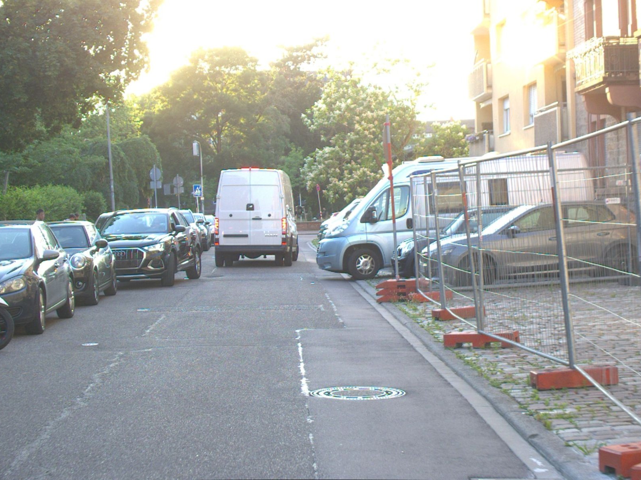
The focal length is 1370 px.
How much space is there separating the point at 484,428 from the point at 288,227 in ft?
85.0

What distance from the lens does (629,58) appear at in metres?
31.4

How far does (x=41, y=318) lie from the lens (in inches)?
682

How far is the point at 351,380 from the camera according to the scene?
41.1ft

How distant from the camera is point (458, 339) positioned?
1474cm

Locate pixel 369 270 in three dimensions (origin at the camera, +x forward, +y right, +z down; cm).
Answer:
(2895, 104, 63)

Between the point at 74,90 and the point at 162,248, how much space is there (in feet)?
34.3

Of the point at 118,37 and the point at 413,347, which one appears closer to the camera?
the point at 413,347

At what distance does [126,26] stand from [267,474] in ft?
98.1

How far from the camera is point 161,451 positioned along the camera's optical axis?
29.1 feet

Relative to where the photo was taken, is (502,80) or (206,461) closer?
(206,461)

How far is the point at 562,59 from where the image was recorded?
4021cm

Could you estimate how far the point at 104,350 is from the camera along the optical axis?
1567 centimetres

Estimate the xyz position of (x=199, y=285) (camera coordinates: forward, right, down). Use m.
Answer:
(28.64, -2.52, 0.94)

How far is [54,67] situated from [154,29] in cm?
467

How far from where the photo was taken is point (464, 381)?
1256 cm

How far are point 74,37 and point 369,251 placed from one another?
37.7 ft

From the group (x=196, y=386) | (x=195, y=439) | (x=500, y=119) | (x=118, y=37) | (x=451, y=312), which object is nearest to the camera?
(x=195, y=439)

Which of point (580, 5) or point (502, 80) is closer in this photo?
point (580, 5)

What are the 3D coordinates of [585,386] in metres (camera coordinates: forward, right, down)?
(11.09, 2.14, 1.18)

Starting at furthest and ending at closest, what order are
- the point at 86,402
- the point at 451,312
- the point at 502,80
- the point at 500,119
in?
the point at 500,119 → the point at 502,80 → the point at 451,312 → the point at 86,402

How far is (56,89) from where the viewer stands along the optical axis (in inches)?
1464

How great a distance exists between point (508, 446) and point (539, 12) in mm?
38766
